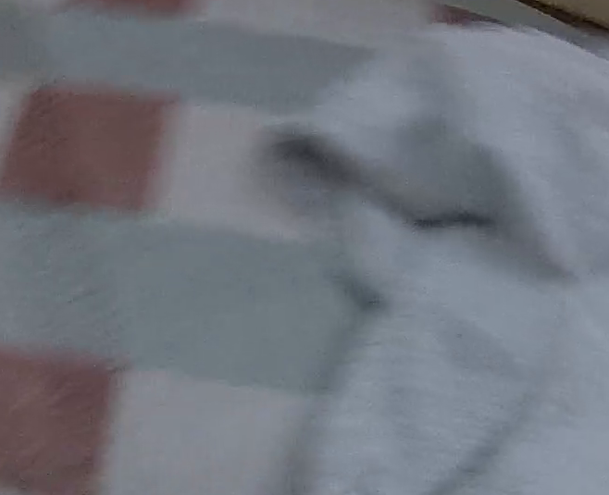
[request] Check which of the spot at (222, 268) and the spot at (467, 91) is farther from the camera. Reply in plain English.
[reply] Between the spot at (222, 268) and the spot at (467, 91), the more distant from the lens is the spot at (467, 91).
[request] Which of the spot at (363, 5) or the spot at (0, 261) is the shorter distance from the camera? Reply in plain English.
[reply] Looking at the spot at (363, 5) and the spot at (0, 261), the camera sits closer to the spot at (0, 261).
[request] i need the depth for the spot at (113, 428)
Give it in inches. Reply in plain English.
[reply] The distance from the camera to the spot at (113, 428) is 8.9 inches.
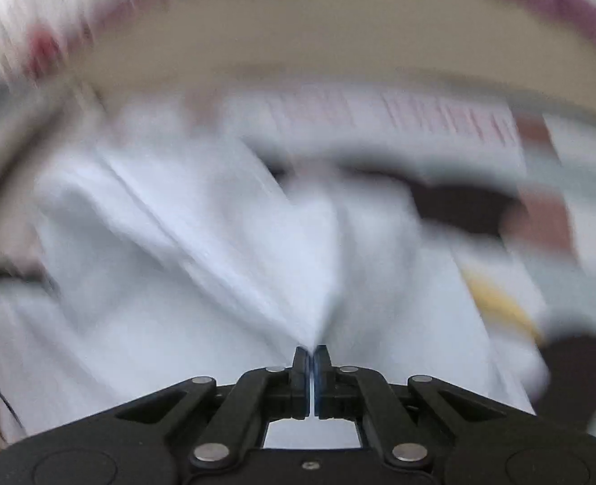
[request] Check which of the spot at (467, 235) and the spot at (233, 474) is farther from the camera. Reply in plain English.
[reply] Between the spot at (467, 235) and the spot at (233, 474), the more distant from the lens is the spot at (467, 235).
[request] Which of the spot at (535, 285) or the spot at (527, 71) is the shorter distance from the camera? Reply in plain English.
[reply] Looking at the spot at (535, 285) and the spot at (527, 71), the camera sits closer to the spot at (535, 285).
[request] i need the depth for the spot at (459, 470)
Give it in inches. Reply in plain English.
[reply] The distance from the camera to the spot at (459, 470) is 1.6 inches.
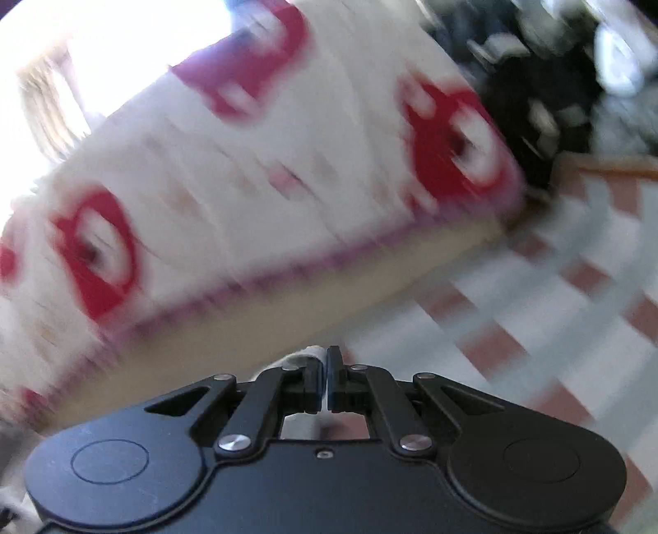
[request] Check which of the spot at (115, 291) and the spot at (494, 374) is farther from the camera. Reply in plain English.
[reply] Between the spot at (115, 291) and the spot at (494, 374), the more distant from the lens is the spot at (115, 291).
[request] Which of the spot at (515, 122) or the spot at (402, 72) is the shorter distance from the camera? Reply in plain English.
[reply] Looking at the spot at (515, 122) and the spot at (402, 72), the camera sits closer to the spot at (402, 72).
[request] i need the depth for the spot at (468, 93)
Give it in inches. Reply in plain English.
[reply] The distance from the camera to the spot at (468, 93) is 13.8 inches.
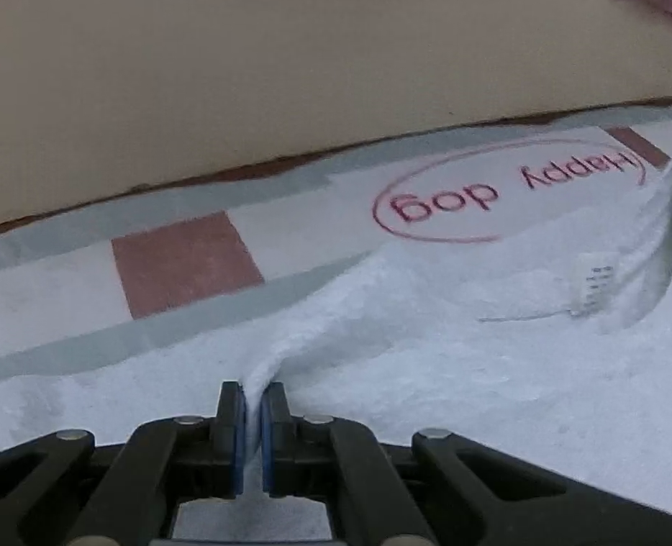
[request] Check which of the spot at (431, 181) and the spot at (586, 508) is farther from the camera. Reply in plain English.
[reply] Between the spot at (431, 181) and the spot at (586, 508), the more distant from the lens is the spot at (431, 181).
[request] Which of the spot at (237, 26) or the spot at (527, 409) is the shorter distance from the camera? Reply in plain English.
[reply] Looking at the spot at (237, 26) and the spot at (527, 409), the camera sits closer to the spot at (527, 409).
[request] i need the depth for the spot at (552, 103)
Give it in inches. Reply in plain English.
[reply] The distance from the camera to the spot at (552, 103) is 17.8 inches.
